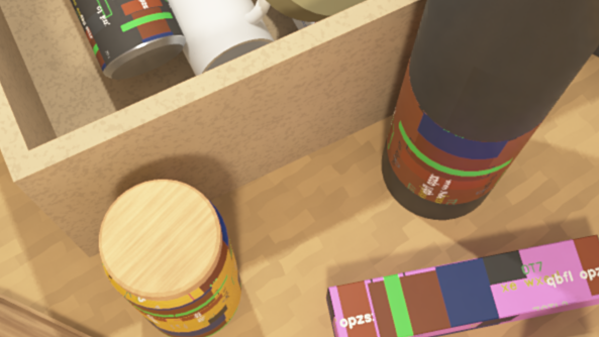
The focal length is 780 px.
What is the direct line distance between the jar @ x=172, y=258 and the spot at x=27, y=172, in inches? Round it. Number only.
4
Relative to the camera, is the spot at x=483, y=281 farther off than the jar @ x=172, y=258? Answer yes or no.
Yes
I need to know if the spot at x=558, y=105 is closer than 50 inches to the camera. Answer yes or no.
Yes
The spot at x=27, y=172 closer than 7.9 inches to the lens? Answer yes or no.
No
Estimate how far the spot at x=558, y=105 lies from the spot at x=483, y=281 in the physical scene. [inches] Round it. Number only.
7
